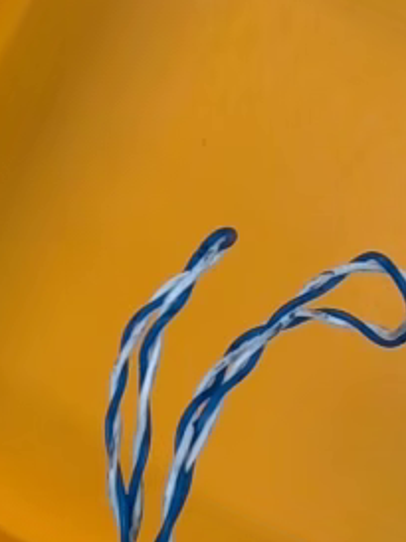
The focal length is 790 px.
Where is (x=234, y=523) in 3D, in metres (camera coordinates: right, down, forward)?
(0.011, 0.086, 0.259)

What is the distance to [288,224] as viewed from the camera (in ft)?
0.792

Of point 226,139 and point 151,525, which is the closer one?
point 226,139

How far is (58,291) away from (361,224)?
0.094 m

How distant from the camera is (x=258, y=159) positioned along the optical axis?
9.36 inches

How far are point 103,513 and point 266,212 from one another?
0.113 meters

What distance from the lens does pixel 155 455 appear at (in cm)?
25.4

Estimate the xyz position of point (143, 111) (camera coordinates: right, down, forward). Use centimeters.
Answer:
(-1.8, -4.6, 23.4)

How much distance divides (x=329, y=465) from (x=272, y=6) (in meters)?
0.142

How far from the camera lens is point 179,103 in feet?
0.767

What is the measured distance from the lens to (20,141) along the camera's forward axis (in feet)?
0.765

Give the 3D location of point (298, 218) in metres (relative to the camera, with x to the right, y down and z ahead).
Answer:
(0.028, -0.015, 0.241)

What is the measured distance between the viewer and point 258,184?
0.784 feet

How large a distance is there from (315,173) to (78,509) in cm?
13.3

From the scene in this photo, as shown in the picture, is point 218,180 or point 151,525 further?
point 151,525

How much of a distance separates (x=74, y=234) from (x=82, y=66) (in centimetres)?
4.8

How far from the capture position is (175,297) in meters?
0.241

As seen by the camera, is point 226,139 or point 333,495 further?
point 333,495

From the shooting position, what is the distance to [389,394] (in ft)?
0.829

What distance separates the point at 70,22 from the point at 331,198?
0.298 ft

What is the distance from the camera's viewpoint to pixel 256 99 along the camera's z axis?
235mm
